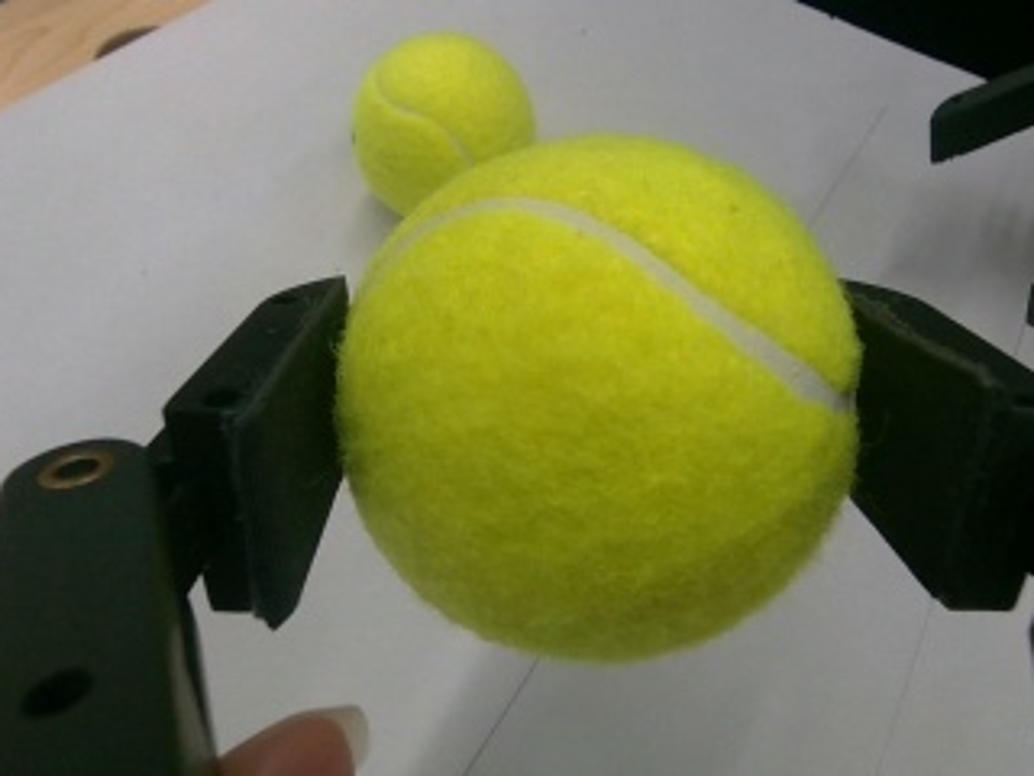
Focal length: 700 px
<question>is the tennis ball at pixel (592, 405) thinner than 8cm across
(a) Yes
(b) No</question>
<answer>(a)</answer>
<question>Find the distance between the tennis ball at pixel (592, 405) and the camera.
(a) 7.8cm
(b) 11.1cm</question>
<answer>(a)</answer>
